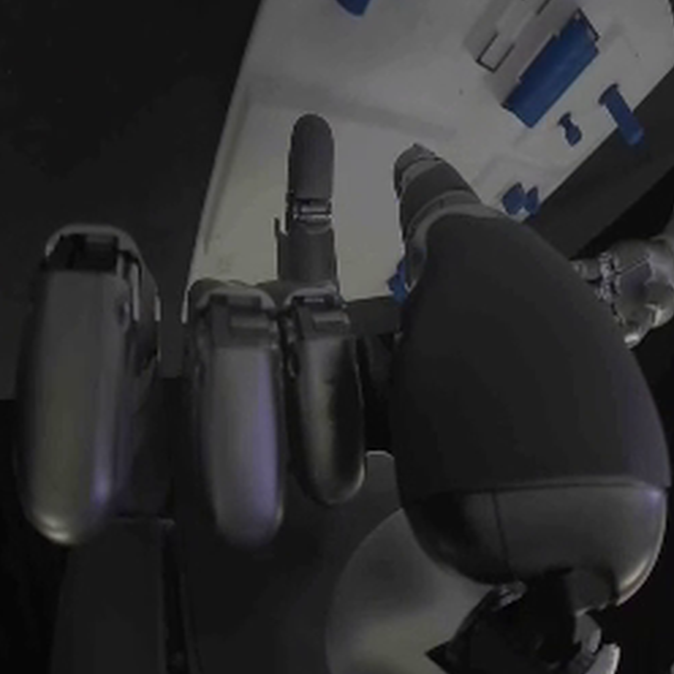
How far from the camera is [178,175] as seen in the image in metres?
0.18

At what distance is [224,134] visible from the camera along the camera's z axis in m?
0.17

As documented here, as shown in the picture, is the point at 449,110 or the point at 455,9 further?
the point at 449,110

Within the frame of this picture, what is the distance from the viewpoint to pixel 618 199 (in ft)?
1.69

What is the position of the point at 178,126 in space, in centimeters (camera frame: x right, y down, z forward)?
(-8.0, -8.0, 15.9)

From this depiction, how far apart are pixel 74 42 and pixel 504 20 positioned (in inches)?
8.07

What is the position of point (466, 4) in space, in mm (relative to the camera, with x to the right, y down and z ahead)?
(65, -132, 143)

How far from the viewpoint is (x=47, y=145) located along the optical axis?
5.41 inches

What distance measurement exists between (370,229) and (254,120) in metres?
0.15

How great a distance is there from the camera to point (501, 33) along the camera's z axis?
15.3 centimetres

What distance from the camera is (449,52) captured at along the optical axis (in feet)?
0.56

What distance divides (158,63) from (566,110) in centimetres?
29.0

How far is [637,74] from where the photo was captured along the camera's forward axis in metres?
0.22

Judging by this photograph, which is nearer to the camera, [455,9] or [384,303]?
[455,9]

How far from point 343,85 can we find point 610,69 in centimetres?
22.2

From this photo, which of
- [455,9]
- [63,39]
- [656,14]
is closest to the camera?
[63,39]

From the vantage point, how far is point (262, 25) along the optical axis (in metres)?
0.13

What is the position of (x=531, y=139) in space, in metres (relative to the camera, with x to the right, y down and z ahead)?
(0.164, -0.128, 0.260)

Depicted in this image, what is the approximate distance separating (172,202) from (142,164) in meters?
0.03

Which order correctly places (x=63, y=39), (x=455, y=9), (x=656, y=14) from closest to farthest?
(x=63, y=39)
(x=455, y=9)
(x=656, y=14)

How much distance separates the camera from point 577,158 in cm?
32.1

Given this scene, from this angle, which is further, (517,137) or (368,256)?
(368,256)

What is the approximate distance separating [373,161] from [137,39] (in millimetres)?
153
